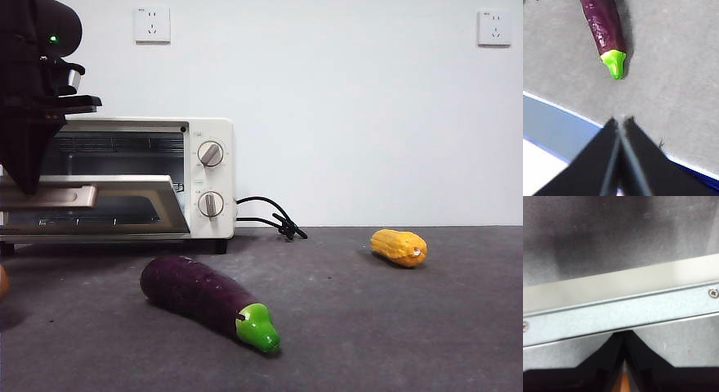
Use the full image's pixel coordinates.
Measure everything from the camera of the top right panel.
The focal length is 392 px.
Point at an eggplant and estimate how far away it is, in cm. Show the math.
Position in the image: (598, 10)
Edge pixels: (586, 21), (616, 9)
Size in the image = sqrt((616 - 586)**2 + (21 - 9)**2) = 32 px
True size ~ 3.8 cm
Distance = focal length * true size / size in the image = 392 * 3.8 / 32 = 46.5 cm
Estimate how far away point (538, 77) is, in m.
0.496
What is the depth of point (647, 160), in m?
0.098
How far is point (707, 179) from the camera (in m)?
0.376
